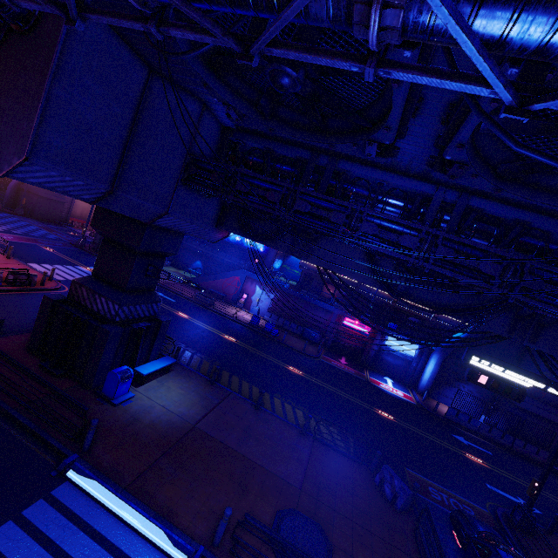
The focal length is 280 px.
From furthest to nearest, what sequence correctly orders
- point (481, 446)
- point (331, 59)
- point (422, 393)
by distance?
1. point (422, 393)
2. point (481, 446)
3. point (331, 59)

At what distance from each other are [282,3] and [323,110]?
554 centimetres

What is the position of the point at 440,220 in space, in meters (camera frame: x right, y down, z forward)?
(6.49, -2.36, 11.20)

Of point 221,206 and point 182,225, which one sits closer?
point 182,225

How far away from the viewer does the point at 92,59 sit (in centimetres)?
827

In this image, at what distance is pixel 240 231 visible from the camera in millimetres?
14891

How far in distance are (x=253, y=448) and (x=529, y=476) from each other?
71.7ft

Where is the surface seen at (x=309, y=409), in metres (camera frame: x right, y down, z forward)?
(1.89, 8.18, 17.52)

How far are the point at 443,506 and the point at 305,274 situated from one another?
31640 mm

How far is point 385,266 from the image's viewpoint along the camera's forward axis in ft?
42.6

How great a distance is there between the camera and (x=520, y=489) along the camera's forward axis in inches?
698

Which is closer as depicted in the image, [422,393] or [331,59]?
[331,59]

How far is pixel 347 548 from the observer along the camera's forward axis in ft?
30.0

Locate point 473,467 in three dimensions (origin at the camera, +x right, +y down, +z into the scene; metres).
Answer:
(12.70, 12.30, 18.19)

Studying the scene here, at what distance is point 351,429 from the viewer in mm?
17094

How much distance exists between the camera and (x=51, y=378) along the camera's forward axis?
37.9 ft

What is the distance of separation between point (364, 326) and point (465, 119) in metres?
28.9

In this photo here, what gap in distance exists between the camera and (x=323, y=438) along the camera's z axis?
49.2 feet

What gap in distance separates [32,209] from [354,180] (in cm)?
5122

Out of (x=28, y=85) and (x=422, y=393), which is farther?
(x=422, y=393)

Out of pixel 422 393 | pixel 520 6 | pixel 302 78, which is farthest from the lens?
pixel 422 393

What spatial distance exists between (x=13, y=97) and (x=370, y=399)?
1019 inches

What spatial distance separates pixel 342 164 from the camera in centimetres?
1126
